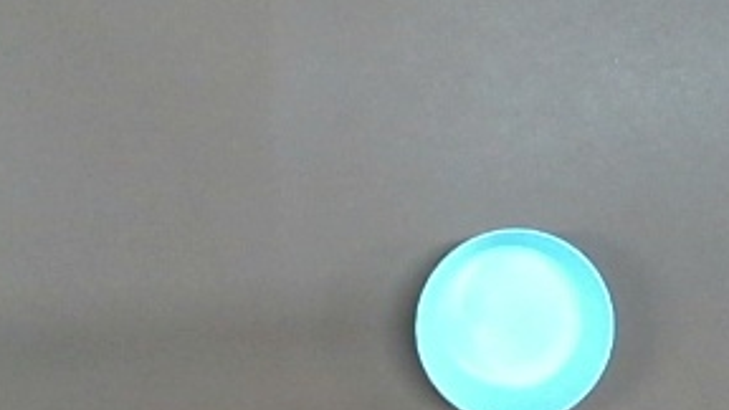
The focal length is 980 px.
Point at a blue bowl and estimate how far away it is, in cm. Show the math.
Pixel: (515, 310)
Edge pixels: (416, 326), (613, 326)
Size in the image = 613 - 416 = 197 px
Physical size: about 12.2 cm
Depth = focal length * physical size / size in the image = 980 * 12.2 / 197 = 60.7 cm
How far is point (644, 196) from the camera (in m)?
0.627
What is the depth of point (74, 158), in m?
0.630
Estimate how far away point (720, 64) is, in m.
0.616
